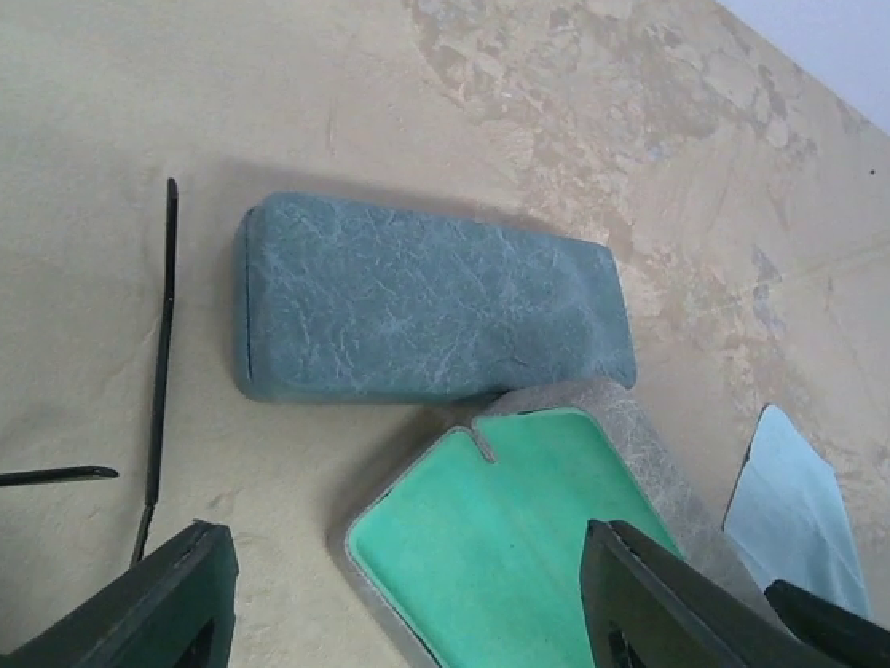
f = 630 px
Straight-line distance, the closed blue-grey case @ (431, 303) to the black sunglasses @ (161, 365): 8.9 centimetres.
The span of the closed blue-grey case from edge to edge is 6.8 centimetres.
